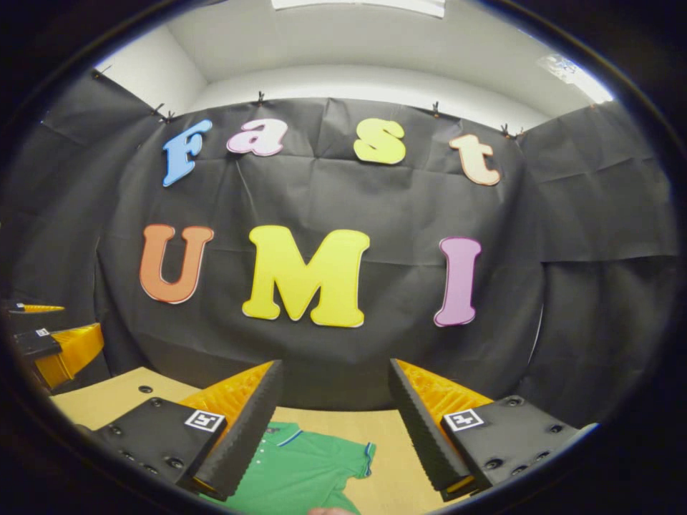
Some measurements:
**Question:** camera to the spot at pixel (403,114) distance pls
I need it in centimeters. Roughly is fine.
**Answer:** 83 cm

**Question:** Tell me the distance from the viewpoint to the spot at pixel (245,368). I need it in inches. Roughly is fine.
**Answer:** 22 in

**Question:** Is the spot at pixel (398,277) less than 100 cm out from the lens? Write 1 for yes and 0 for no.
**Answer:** 1

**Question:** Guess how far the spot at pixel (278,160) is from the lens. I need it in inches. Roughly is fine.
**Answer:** 28 in

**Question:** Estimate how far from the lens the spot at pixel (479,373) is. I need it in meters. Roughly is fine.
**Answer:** 0.60 m

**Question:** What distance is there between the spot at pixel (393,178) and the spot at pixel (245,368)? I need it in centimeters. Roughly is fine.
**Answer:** 85 cm

